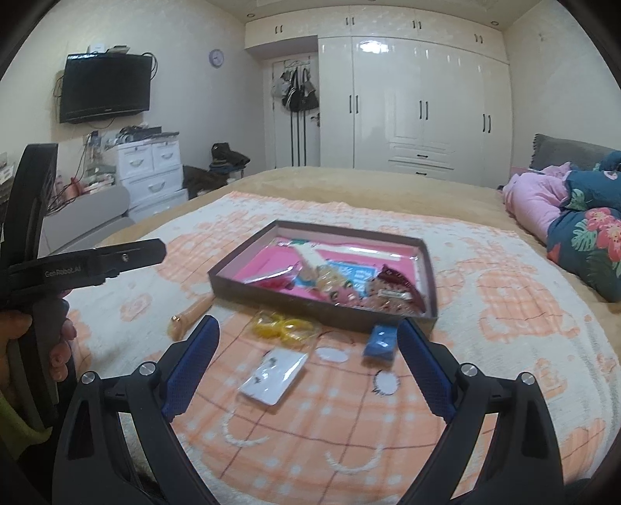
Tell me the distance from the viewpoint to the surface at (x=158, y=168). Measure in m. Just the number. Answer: 1.339
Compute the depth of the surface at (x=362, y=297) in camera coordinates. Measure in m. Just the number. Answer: 0.322
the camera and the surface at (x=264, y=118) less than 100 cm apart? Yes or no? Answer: no
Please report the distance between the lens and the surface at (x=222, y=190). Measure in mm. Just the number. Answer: 993
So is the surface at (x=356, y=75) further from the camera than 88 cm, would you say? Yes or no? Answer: yes
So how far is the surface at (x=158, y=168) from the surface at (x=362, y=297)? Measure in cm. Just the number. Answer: 164.4
